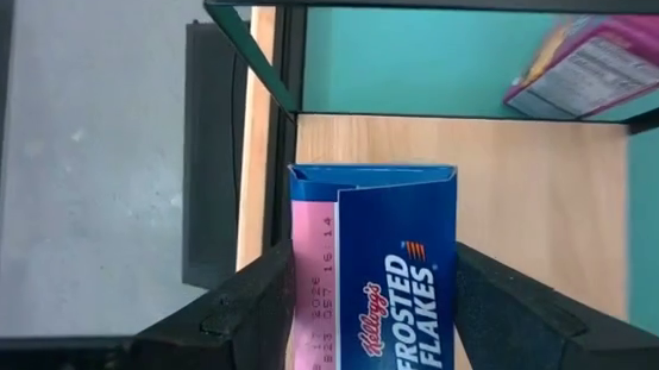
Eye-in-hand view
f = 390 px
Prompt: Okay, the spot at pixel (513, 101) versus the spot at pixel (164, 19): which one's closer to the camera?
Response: spot at pixel (513, 101)

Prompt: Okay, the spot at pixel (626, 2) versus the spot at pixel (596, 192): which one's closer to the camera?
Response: spot at pixel (626, 2)

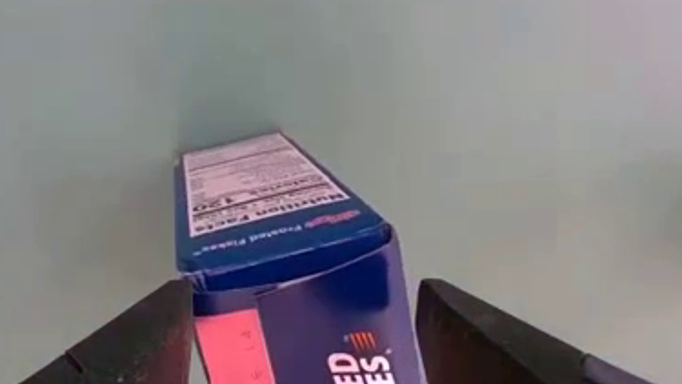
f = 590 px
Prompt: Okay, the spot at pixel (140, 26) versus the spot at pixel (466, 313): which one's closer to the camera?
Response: spot at pixel (466, 313)

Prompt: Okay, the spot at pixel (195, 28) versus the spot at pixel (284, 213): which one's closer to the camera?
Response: spot at pixel (284, 213)

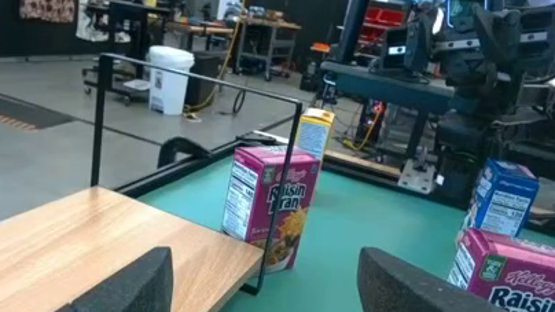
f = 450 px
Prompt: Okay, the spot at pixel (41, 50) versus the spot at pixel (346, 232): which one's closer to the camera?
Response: spot at pixel (346, 232)

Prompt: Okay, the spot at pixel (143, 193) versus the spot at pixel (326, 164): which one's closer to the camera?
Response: spot at pixel (143, 193)

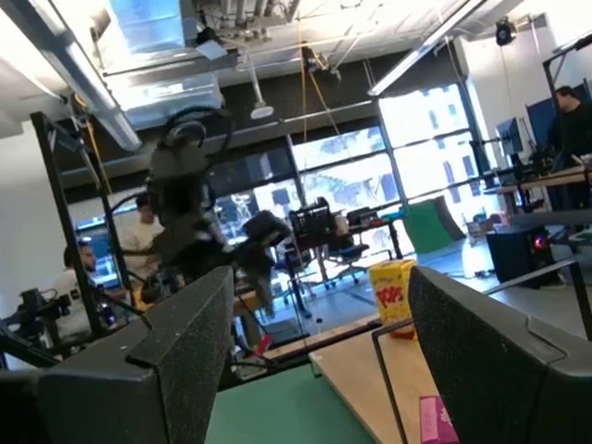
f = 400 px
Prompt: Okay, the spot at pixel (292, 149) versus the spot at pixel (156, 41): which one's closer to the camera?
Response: spot at pixel (156, 41)

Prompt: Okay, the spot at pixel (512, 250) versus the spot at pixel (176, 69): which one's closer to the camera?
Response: spot at pixel (512, 250)

